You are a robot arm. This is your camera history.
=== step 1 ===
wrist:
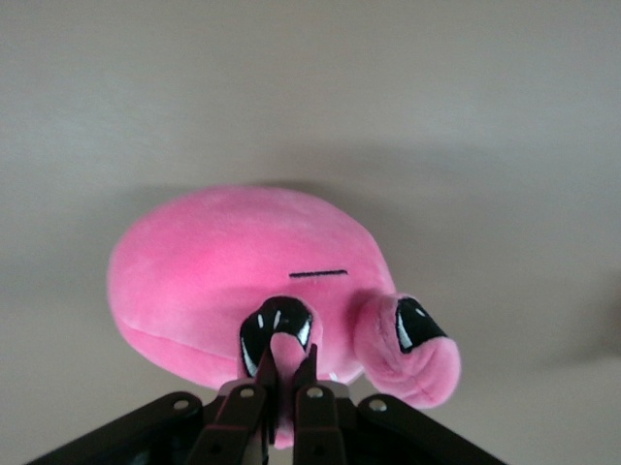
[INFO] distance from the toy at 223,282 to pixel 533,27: 37.4 cm
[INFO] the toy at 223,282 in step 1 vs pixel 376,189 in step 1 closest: The toy at 223,282 in step 1
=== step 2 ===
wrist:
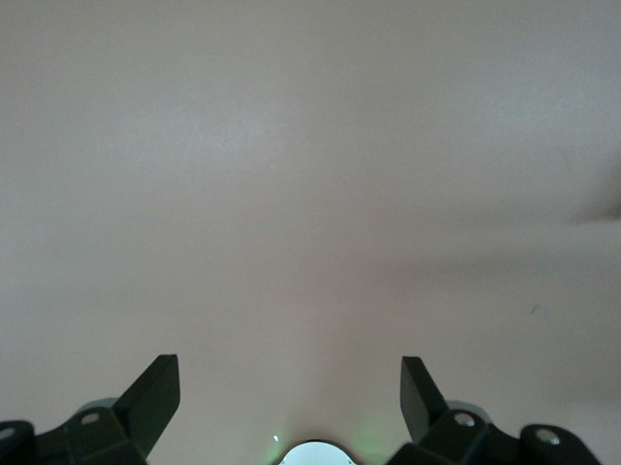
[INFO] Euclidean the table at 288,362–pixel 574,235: 52.2 cm
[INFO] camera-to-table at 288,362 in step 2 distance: 67.6 cm
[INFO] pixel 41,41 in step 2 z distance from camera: 60.1 cm
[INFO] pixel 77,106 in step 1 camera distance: 30.8 cm
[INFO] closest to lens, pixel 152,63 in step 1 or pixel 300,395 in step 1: Pixel 300,395 in step 1
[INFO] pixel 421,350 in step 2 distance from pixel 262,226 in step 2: 34.8 cm
